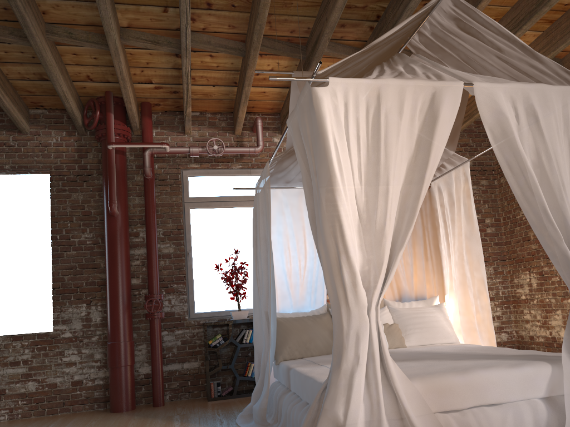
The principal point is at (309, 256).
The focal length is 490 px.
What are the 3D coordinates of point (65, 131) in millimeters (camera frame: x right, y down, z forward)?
(-2763, -1411, 5560)

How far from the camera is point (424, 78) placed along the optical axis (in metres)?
2.72

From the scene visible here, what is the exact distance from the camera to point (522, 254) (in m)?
6.34

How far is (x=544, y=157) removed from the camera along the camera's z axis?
280 centimetres

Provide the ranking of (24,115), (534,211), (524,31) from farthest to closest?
(24,115) > (524,31) > (534,211)

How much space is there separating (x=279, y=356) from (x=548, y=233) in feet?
7.67

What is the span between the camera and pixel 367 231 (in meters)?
2.56

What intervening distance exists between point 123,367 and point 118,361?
88 millimetres

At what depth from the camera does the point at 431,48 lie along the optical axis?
331 cm

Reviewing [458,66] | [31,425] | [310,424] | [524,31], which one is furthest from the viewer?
[31,425]

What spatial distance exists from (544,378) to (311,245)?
2.48m

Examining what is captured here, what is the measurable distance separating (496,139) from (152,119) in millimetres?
4132

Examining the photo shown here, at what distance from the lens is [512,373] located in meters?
2.75

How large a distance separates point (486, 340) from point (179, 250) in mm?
3460

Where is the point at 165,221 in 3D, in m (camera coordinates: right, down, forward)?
(-1.67, -0.41, 5.70)

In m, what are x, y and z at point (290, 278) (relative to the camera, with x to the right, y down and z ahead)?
(-0.18, 0.22, 4.66)

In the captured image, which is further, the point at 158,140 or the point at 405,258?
the point at 158,140

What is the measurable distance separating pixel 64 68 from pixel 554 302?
231 inches

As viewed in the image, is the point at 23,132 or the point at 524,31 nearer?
the point at 524,31

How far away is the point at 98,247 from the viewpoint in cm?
549

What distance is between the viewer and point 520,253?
21.0 feet

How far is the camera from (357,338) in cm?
240

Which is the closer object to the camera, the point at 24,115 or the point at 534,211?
the point at 534,211
